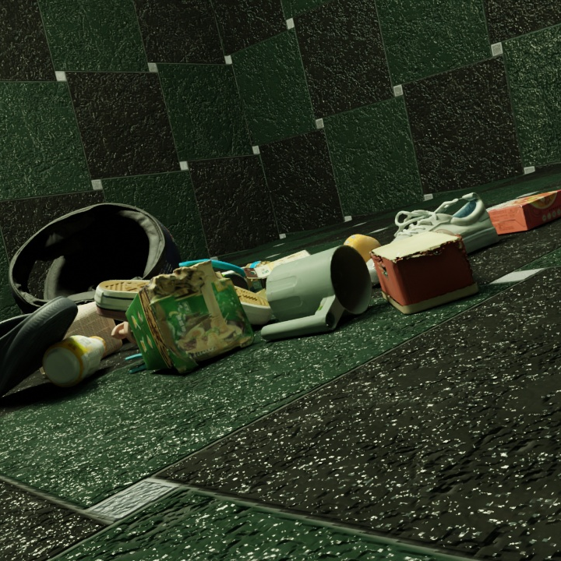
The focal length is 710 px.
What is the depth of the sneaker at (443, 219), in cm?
105.2
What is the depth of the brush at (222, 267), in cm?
138.1
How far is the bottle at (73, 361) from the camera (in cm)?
99.1
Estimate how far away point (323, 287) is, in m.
0.809
